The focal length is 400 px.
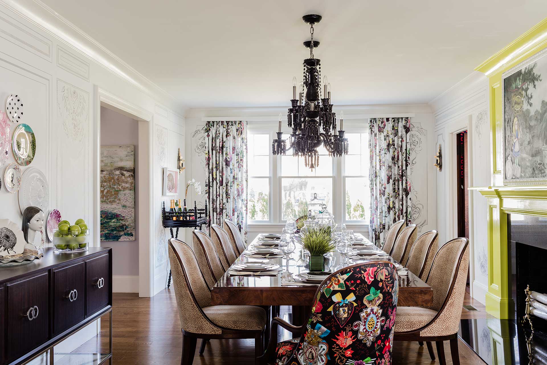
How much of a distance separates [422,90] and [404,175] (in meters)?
1.45

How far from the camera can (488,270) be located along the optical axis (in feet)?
14.3

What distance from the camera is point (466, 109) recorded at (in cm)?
508

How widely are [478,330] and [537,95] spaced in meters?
2.15

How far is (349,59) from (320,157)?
9.21ft

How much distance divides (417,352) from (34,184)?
3.24 m

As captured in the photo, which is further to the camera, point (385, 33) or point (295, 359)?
point (385, 33)

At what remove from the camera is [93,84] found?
3.79 metres

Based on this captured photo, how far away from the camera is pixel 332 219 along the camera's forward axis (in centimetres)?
321

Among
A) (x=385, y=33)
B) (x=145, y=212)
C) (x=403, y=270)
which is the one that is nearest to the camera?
(x=403, y=270)

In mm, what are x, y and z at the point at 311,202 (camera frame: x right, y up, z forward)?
(620, -329, 6535)

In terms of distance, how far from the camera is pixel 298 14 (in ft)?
9.80

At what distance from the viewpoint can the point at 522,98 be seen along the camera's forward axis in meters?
3.58

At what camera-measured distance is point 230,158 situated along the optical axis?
6598 mm

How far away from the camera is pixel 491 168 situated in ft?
13.8

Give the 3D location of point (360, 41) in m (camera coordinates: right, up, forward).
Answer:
(0.77, 1.24, 3.54)

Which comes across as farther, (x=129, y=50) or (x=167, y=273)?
(x=167, y=273)

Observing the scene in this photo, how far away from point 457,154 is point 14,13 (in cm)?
530

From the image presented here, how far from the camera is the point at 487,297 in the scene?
171 inches

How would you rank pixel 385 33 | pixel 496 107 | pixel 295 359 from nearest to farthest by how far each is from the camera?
pixel 295 359 → pixel 385 33 → pixel 496 107

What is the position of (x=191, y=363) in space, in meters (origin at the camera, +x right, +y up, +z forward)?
(-0.51, -1.12, 2.51)

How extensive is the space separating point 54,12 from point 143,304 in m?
3.26

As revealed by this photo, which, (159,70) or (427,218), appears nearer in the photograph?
(159,70)
